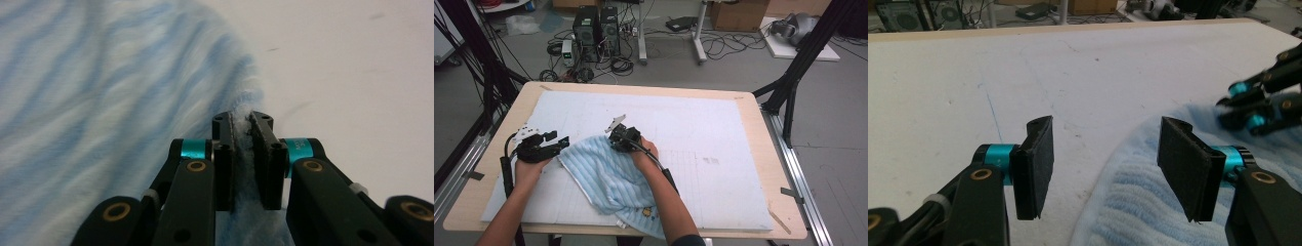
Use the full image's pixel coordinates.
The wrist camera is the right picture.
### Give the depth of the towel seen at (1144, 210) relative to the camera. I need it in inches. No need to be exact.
6 in

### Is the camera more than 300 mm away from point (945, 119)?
no

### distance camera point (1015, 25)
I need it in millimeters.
1932 mm

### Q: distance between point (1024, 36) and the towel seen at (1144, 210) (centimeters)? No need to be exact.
28 cm

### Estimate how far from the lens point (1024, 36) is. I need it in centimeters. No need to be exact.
32 cm

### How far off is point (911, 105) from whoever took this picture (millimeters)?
194 mm

